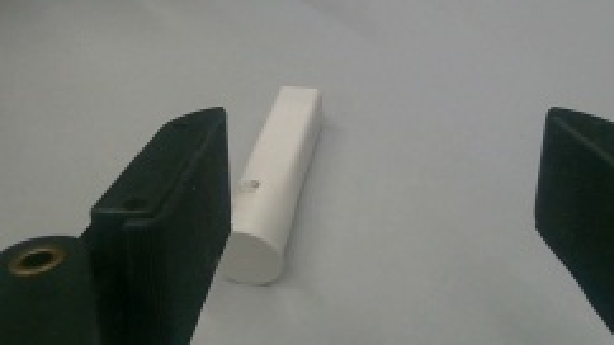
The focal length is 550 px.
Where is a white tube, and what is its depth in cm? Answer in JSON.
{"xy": [277, 168], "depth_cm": 20.2}
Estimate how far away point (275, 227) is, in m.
0.184
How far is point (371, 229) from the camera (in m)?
0.206
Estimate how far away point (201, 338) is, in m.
0.174
